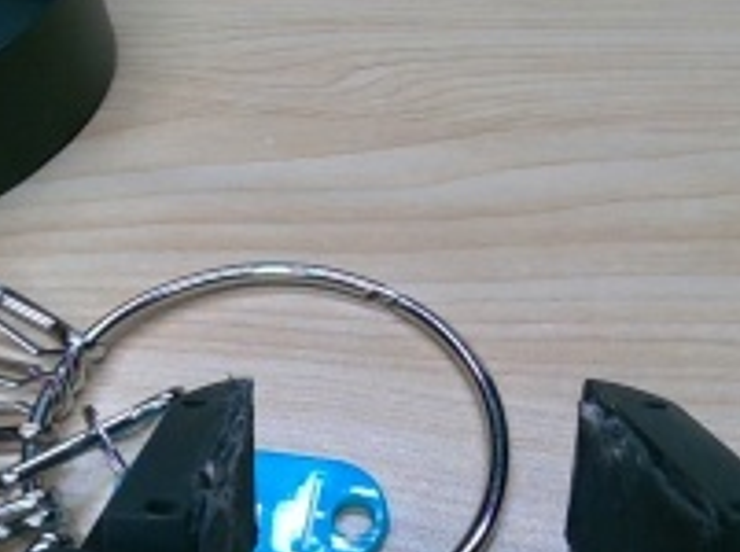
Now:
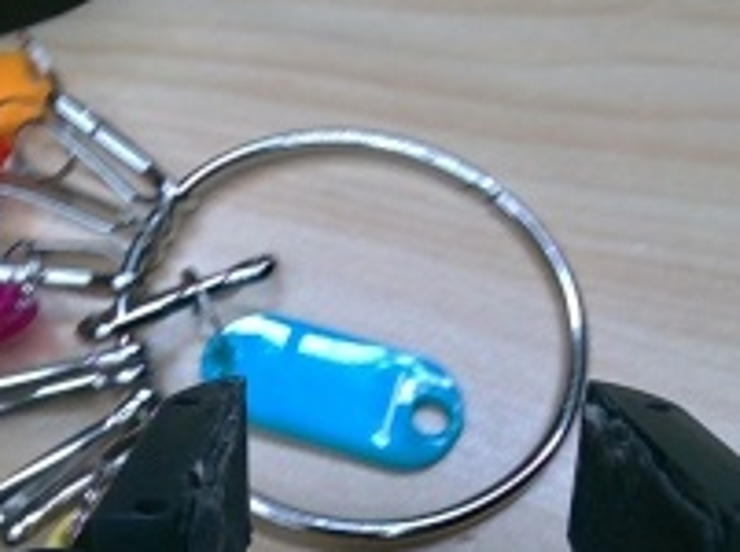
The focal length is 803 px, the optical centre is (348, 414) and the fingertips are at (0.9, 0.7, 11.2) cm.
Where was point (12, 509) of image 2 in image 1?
out of view
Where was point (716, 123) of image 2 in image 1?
[603, 207]
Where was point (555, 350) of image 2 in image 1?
[476, 435]
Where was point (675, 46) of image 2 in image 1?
[552, 148]
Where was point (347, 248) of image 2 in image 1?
[256, 371]
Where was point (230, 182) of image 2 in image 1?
[137, 328]
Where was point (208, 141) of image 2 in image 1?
[114, 295]
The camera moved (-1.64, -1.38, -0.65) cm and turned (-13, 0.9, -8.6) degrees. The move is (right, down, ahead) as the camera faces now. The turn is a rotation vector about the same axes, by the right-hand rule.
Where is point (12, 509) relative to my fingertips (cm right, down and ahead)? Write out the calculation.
In image 1: out of view, so can't triangulate
Depth ~ 13.2 cm
Right of the camera = (x - centre x) * depth / focal length = (12 - 348) * 13.2 / 803 = -5.5 cm
Down from the camera = (y - centre y) * depth / focal length = (509 - 414) * 13.2 / 803 = 1.6 cm
From the fingertips = (right, down, depth) - fingertips = (-5.5, 1.6, 13.2) - (0.9, 0.7, 11.2) = (-6.4, 0.9, 2.0) cm
Between the fingers? no
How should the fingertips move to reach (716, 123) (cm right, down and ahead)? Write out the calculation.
In image 1: (603, 207)
Lens distortion: small
Corrected for the turn = (603, 207) rotated by (13, -0.9, 8.6) degrees = (655, 44)
Shift in y = 44 - 123 = -79 px
Pixels from centre = 44 - 414 = -370 px
Depth = (focal length * move down - pixels from centre * move ahead) / shift = (803 * (-1.38) - (-370) * (-0.65)) / (-79) = (-1108.14 - 240.5) / (-79) = -1348.64 / (-79) = 17.1 cm
Right of the camera = (x - centre x) * depth / focal length = (716 - 348) * 17.1 / 803 = 7.8 cm
Down from the camera = (y - centre y) * depth / focal length = (123 - 414) * 17.1 / 803 = -6.2 cm
From the fingertips = (right, down, depth) - fingertips = (7.8, -6.2, 17.1) - (0.9, 0.7, 11.2) = (6.9, -6.9, 5.9) cm
Between the fingers? no
